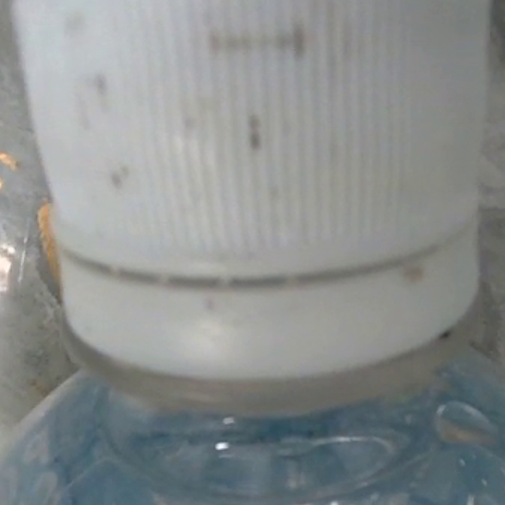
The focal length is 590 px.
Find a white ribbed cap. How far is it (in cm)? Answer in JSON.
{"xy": [259, 139], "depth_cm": 7.6}
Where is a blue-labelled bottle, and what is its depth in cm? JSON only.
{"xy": [248, 341], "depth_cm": 8.7}
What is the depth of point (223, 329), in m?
0.088
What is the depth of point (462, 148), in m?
0.080
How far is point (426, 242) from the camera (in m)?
0.086
